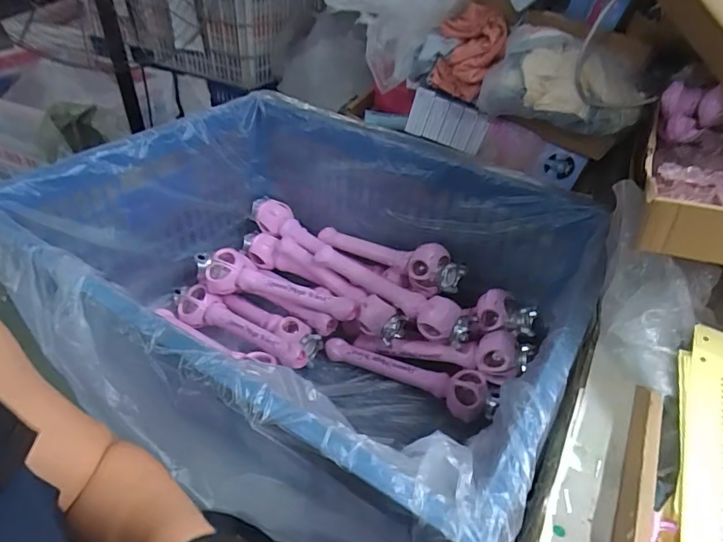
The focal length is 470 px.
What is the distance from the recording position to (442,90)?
0.827 m

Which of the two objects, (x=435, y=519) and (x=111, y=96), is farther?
(x=111, y=96)

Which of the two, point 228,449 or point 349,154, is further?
point 349,154

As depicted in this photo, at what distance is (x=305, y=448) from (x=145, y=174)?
2.129 feet

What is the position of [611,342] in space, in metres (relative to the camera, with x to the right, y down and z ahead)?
(0.260, 0.075, 0.487)

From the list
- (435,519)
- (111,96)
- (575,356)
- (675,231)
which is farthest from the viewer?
(111,96)

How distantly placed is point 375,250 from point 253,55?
1.112 metres

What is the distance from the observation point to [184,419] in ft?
1.735

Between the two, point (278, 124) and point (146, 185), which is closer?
point (146, 185)

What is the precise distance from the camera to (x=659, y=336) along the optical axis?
0.473 m

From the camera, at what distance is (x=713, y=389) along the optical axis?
0.428 metres

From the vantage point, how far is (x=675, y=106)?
0.637 metres

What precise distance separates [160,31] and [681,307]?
2026 millimetres

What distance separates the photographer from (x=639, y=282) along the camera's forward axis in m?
0.509

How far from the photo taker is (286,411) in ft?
1.415

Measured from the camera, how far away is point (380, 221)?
100.9 centimetres

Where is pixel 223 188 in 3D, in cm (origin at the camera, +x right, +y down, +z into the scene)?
(-31.3, -18.8, 105.8)

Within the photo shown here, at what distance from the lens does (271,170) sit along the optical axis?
1.091 m

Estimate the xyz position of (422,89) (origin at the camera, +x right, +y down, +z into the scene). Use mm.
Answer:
(110, -327, 839)

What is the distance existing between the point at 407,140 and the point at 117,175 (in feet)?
1.729

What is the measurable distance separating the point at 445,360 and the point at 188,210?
0.607 metres

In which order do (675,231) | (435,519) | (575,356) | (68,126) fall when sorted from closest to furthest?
1. (435,519)
2. (675,231)
3. (575,356)
4. (68,126)

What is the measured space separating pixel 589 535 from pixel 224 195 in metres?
0.928
